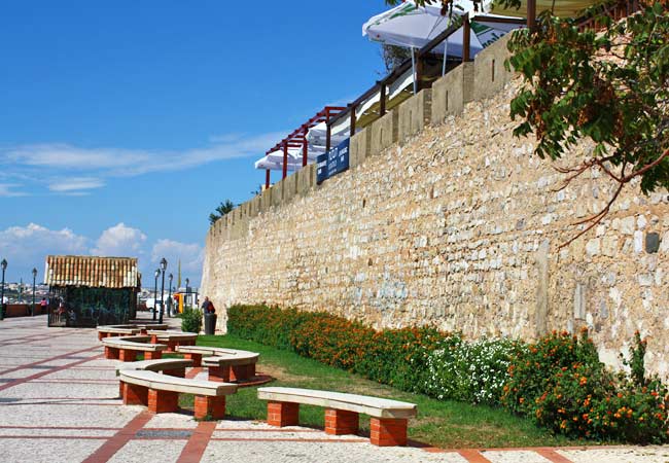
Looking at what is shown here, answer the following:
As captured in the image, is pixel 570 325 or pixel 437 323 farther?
pixel 437 323

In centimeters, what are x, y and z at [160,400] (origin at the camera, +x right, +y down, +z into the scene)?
(-169, 164, 795)

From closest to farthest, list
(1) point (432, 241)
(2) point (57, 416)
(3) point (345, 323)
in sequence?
(2) point (57, 416)
(1) point (432, 241)
(3) point (345, 323)

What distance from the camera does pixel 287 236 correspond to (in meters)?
20.2

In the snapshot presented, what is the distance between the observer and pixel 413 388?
10.2m

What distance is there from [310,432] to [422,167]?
6.21 metres

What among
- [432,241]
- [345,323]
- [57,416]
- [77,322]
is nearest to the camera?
[57,416]

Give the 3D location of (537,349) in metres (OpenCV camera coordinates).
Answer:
(1.93, 1.12, 7.79)

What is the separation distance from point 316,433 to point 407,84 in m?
9.17

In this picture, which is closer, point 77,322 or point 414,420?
point 414,420

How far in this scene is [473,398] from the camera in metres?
9.01

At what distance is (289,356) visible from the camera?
50.3 feet

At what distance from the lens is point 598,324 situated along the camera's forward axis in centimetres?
764

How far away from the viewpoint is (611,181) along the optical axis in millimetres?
7551

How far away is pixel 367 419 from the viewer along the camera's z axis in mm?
7906

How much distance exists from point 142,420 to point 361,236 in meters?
7.95

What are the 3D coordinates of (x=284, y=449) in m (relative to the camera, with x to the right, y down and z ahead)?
(-0.38, 1.67, 6.30)

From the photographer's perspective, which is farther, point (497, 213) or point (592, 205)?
point (497, 213)

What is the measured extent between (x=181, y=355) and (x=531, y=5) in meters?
9.35

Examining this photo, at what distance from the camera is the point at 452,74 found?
1149 cm

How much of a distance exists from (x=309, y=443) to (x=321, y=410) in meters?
1.90

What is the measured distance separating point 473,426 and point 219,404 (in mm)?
2354

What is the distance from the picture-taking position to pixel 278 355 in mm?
15492
